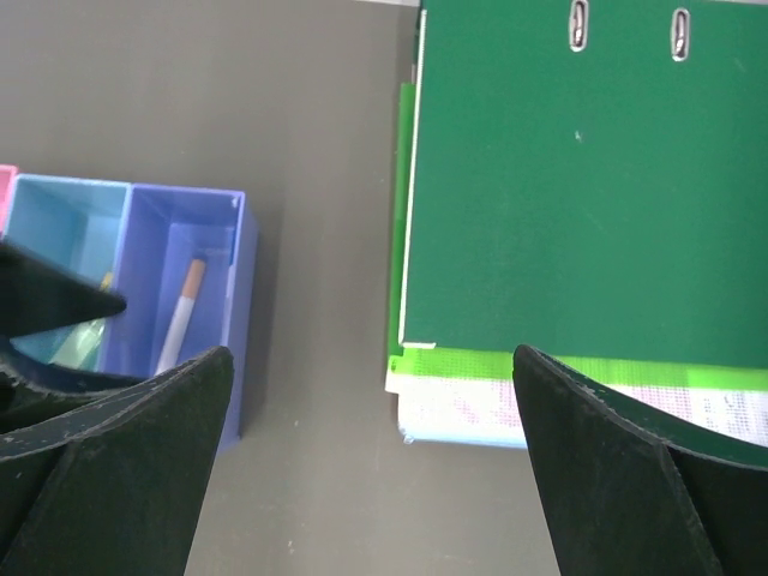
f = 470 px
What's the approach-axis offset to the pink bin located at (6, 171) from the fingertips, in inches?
Close to 7.0 inches.
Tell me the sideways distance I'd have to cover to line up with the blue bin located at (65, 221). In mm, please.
Best guess: 235 millimeters left.
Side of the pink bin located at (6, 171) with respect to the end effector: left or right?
The answer is left.
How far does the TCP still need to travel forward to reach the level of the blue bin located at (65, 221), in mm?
That'd be 186 millimeters.
